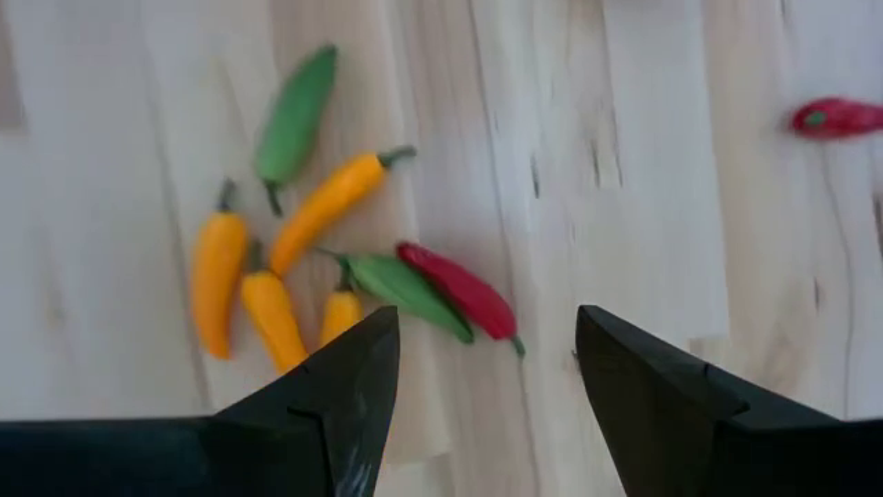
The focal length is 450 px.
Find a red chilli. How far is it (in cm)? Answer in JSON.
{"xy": [473, 296], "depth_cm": 17.1}
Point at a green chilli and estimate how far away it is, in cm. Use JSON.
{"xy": [286, 145], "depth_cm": 15.8}
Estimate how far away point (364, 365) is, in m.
0.075
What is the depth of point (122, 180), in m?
0.161
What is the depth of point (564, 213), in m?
0.183
